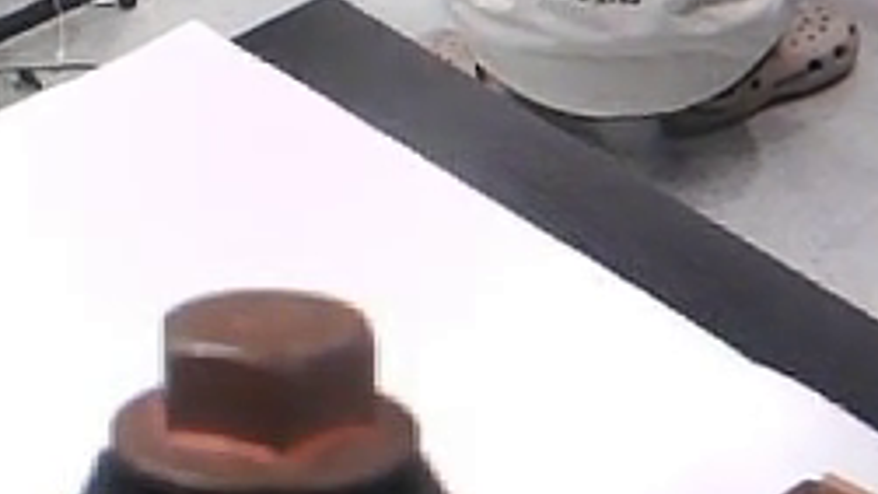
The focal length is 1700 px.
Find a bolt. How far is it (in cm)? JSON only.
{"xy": [267, 383], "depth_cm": 10.4}
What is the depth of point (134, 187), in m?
0.883
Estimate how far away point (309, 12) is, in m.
1.012
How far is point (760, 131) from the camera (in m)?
2.036
